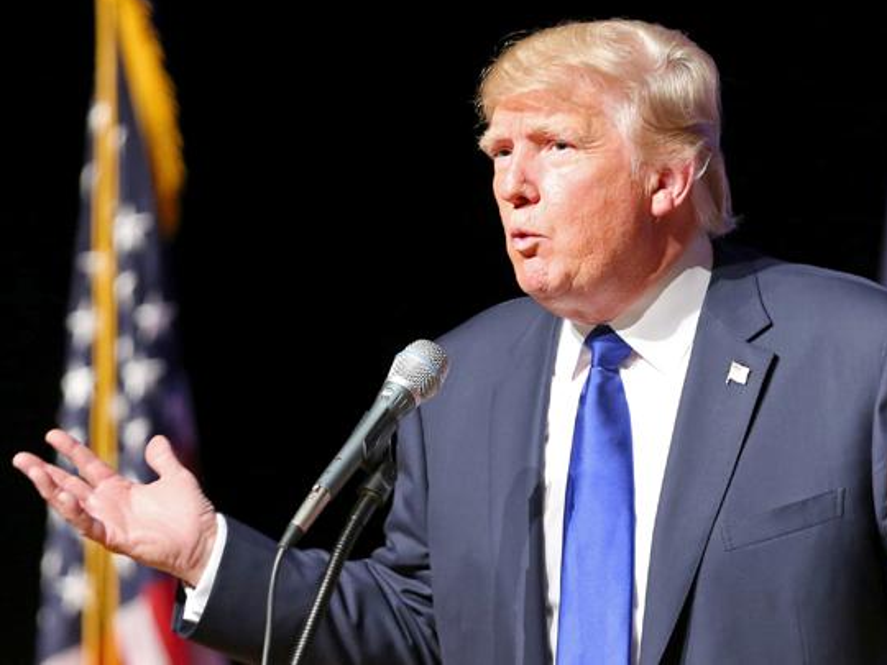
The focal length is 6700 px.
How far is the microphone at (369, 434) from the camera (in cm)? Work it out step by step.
Opposite edges: (446, 360), (280, 542)
Actual size parallel to the image plane ≈ 22.7 cm
Apparent size = √((446 - 280)² + (542 - 360)²) = 246 px
Depth = focal length × actual size / apparent size = 6700 × 22.7 / 246 = 618.3 cm
